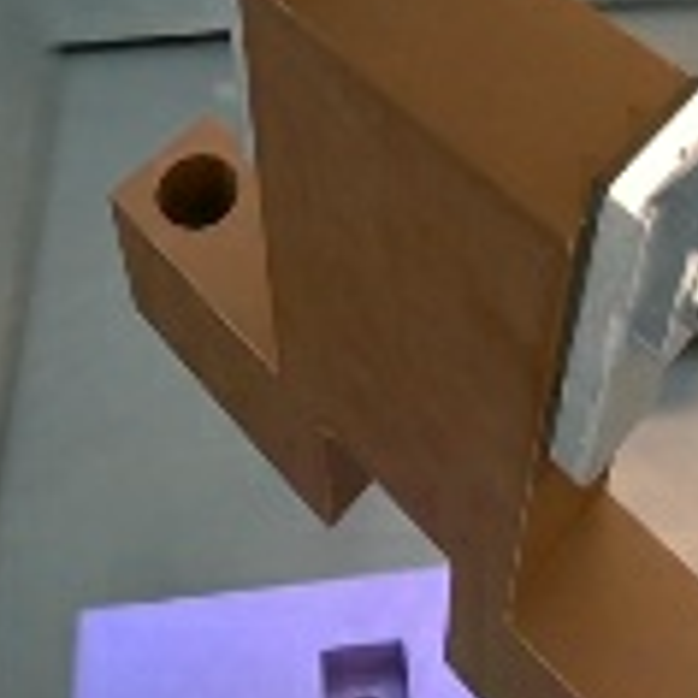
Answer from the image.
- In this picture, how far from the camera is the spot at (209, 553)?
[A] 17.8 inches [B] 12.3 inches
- [A]
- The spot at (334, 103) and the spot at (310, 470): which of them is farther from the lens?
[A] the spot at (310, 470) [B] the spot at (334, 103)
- [A]
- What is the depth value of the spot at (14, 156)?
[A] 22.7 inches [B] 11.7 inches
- [A]
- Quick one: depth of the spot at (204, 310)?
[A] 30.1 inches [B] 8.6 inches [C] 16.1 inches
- [B]
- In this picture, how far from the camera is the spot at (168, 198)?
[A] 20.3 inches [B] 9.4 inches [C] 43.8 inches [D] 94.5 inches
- [B]
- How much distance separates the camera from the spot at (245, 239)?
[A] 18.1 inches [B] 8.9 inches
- [B]
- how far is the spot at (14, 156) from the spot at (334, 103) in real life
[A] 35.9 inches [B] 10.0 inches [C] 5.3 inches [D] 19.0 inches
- [D]
